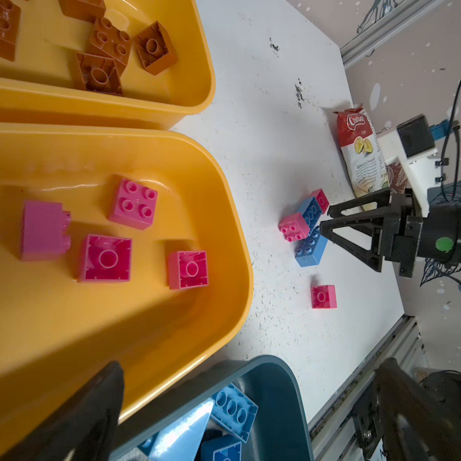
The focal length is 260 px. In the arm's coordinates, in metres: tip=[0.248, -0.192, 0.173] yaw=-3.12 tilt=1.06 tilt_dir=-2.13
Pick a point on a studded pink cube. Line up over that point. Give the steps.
Studded pink cube: at (133, 210)
Going straight down, the gripper lands at: (108, 348)
Error right in the image ≈ -0.004 m
Error up in the image ≈ 0.101 m
Image right, in the arm's axes = (cos(yaw), sin(yaw)) = (cos(-3.12), sin(-3.12)) = (-1.000, -0.022)
Image up, in the arm's axes = (-sin(yaw), cos(yaw)) = (0.022, -1.000)
Move = error right * image right + error up * image up = -0.004 * (-1.000, -0.022) + 0.101 * (0.022, -1.000) = (0.006, -0.101) m
New position = tip + move = (0.248, -0.192) + (0.006, -0.101) = (0.254, -0.293) m
Length of the move = sqrt(0.006^2 + (-0.101)^2) = 0.101 m
Lined up before moving (within 0.02 m)? 0.101 >= 0.02, so no
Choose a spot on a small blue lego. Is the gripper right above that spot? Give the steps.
Small blue lego: at (228, 445)
Going straight down, the gripper lands at: (108, 348)
Error right in the image ≈ 0.103 m
Error up in the image ≈ -0.077 m
Image right, in the arm's axes = (cos(yaw), sin(yaw)) = (cos(-3.12), sin(-3.12)) = (-1.000, -0.022)
Image up, in the arm's axes = (-sin(yaw), cos(yaw)) = (0.022, -1.000)
Move = error right * image right + error up * image up = 0.103 * (-1.000, -0.022) + (-0.077) * (0.022, -1.000) = (-0.105, 0.075) m
New position = tip + move = (0.248, -0.192) + (-0.105, 0.075) = (0.143, -0.117) m
Length of the move = sqrt((-0.105)^2 + 0.075^2) = 0.129 m
Lined up (within 0.02 m)? 0.129 >= 0.02, so no
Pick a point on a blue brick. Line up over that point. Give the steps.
Blue brick: at (236, 410)
Going straight down, the gripper lands at: (108, 348)
Error right in the image ≈ 0.125 m
Error up in the image ≈ -0.059 m
Image right, in the arm's axes = (cos(yaw), sin(yaw)) = (cos(-3.12), sin(-3.12)) = (-1.000, -0.022)
Image up, in the arm's axes = (-sin(yaw), cos(yaw)) = (0.022, -1.000)
Move = error right * image right + error up * image up = 0.125 * (-1.000, -0.022) + (-0.059) * (0.022, -1.000) = (-0.126, 0.056) m
New position = tip + move = (0.248, -0.192) + (-0.126, 0.056) = (0.122, -0.136) m
Length of the move = sqrt((-0.126)^2 + 0.056^2) = 0.138 m
Lined up before moving (within 0.02 m)? 0.138 >= 0.02, so no
